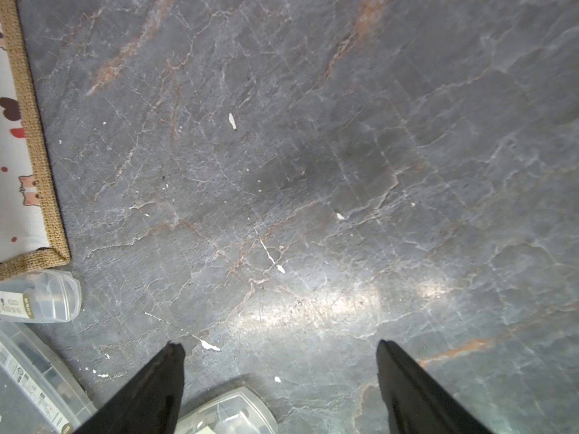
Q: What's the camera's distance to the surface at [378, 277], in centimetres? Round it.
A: 14
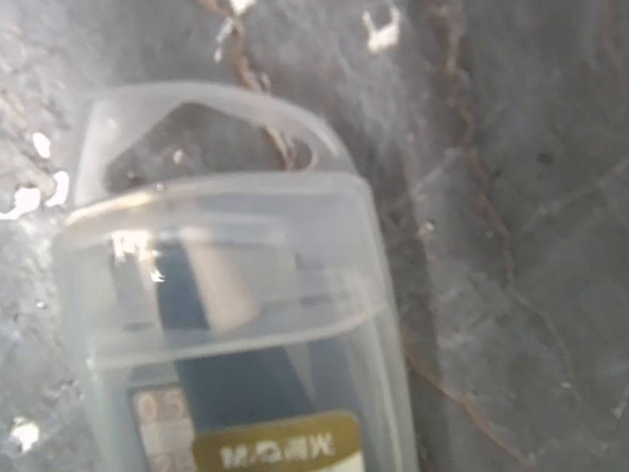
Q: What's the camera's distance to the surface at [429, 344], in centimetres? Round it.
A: 9
